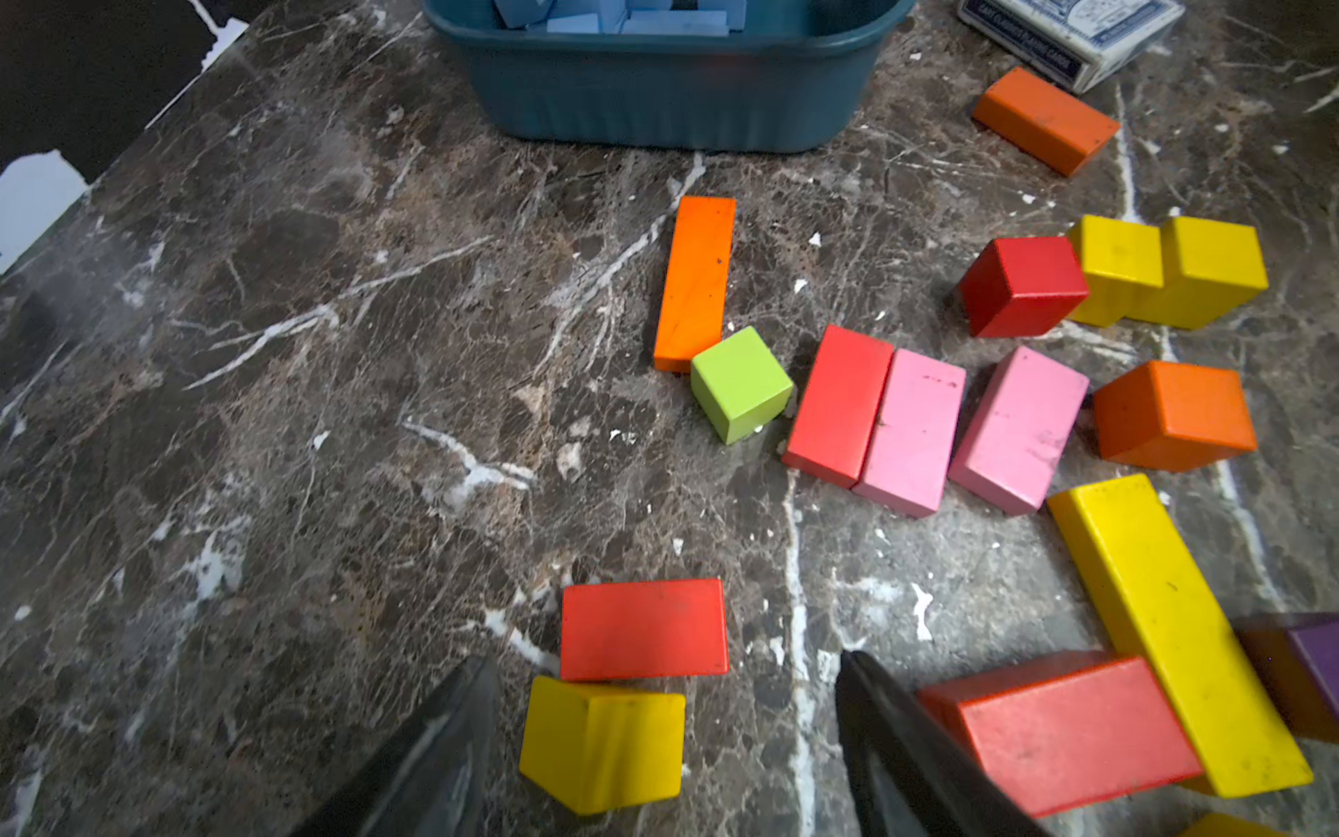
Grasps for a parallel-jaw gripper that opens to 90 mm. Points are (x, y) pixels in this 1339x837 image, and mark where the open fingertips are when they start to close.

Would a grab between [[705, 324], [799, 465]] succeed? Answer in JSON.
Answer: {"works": true}

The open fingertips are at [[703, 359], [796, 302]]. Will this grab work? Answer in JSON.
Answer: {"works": false, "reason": "finger_hits_object"}

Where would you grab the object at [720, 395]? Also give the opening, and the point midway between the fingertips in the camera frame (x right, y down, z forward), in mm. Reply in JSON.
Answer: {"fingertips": [[729, 315], [750, 492]], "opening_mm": 80, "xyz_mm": [35, -3, 206]}

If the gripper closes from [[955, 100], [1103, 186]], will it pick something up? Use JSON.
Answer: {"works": true}

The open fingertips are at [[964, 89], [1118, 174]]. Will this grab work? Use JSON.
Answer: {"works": true}

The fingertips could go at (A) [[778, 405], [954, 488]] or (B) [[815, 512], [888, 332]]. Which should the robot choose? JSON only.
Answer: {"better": "B", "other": "blocked"}

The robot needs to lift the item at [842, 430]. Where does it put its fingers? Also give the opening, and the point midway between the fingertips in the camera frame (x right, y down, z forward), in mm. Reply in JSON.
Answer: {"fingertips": [[859, 527], [893, 337]], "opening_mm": 85, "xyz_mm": [94, 8, 201]}

